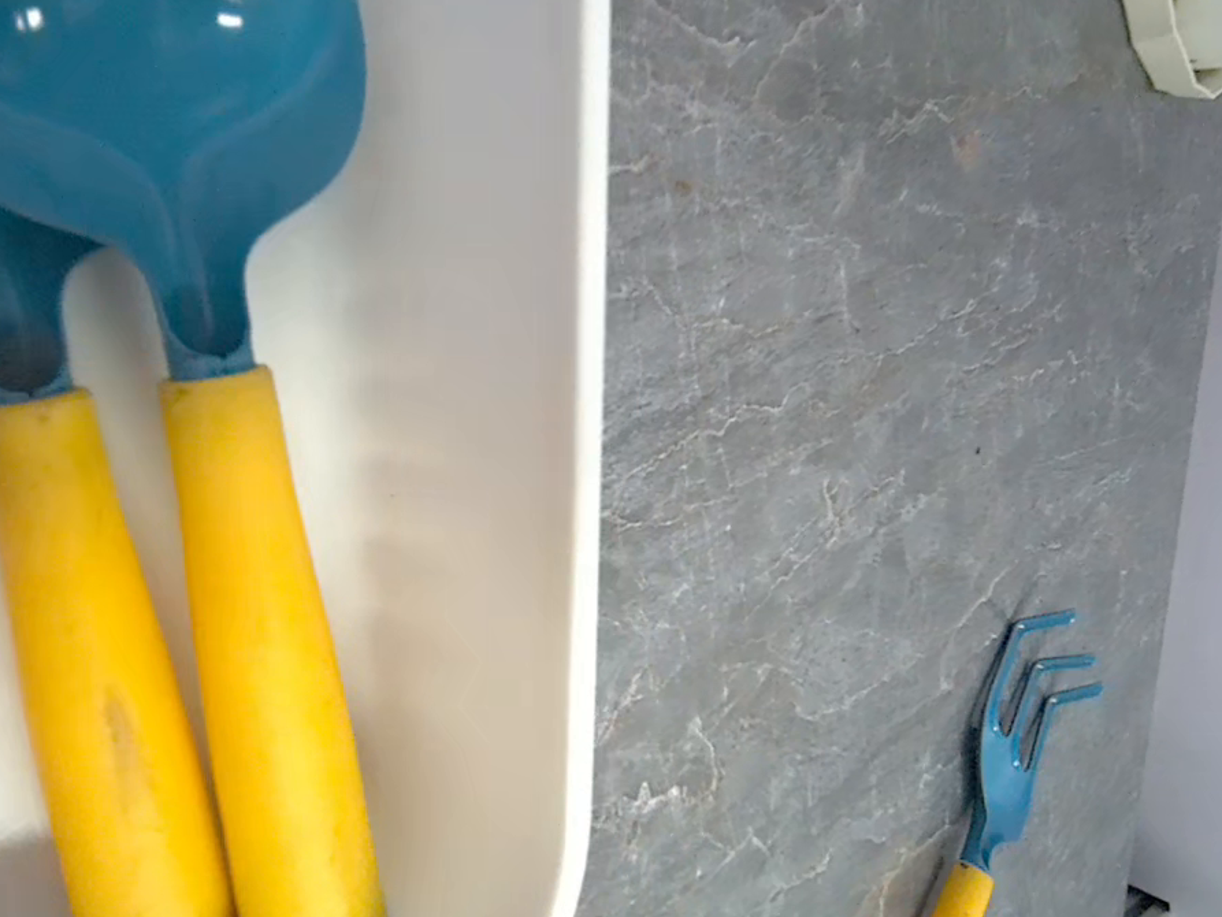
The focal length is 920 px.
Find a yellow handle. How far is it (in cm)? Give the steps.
Position in the image: (290, 793)
Opposite edges: (201, 693), (337, 668)
Apparent size = √((337 - 201)² + (693 - 668)²) = 138 px
Real size ≈ 2.3 cm
Distance from the camera = focal length · real size / apparent size = 920 · 2.3 / 138 = 15.3 cm
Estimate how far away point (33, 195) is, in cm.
12.7
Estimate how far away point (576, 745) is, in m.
0.151
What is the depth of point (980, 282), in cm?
35.4
